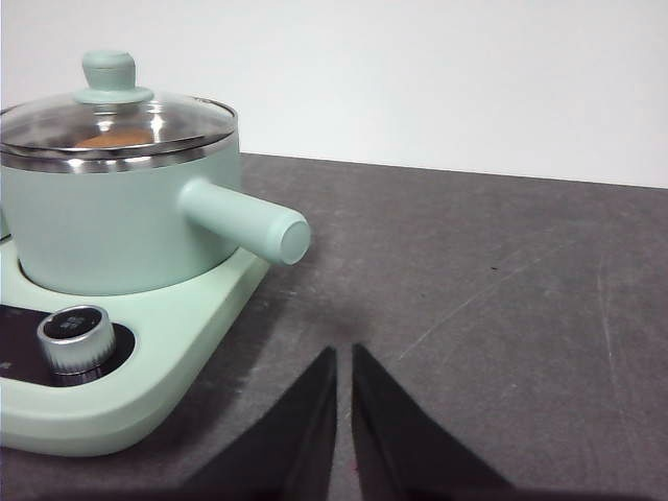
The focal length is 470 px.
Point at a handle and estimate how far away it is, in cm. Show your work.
Pixel: (244, 221)
Opposite edges: (236, 243), (252, 197)
Size in pixels = sqrt((252 - 236)^2 + (243 - 197)^2) = 49 px
Actual size ≈ 2.8 cm
Depth = focal length * actual size / size in pixels = 470 * 2.8 / 49 = 26.9 cm
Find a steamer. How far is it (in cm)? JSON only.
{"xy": [104, 223], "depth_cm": 27.1}
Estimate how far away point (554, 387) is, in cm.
31.4
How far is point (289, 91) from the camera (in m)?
0.709
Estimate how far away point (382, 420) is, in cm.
8.3
